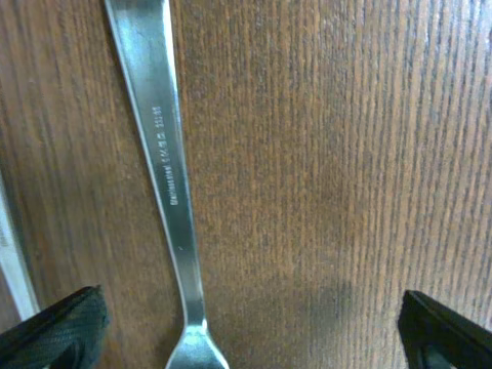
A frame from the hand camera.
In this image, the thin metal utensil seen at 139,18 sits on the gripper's left.
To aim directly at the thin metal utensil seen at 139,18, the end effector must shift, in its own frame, up.
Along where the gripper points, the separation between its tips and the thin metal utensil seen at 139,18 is 0.035 meters.
